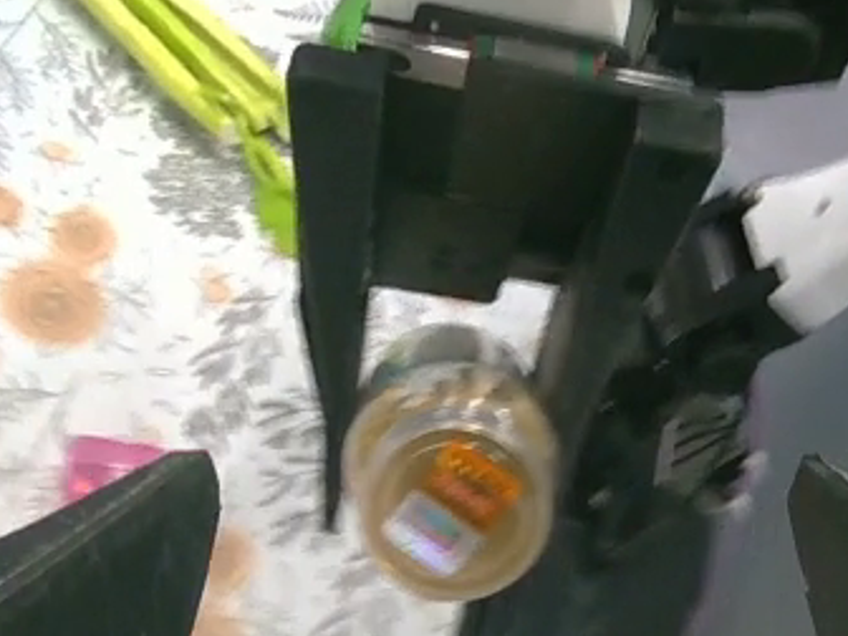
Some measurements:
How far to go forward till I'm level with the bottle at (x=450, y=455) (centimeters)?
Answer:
3.1 cm
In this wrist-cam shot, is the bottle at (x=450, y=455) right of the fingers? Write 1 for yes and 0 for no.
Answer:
0
